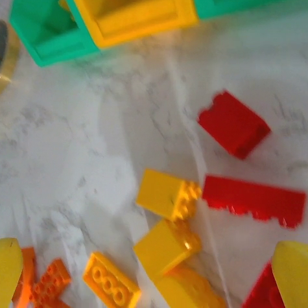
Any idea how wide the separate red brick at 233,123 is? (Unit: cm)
roughly 3 cm
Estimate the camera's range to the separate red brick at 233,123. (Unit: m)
roughly 0.18 m
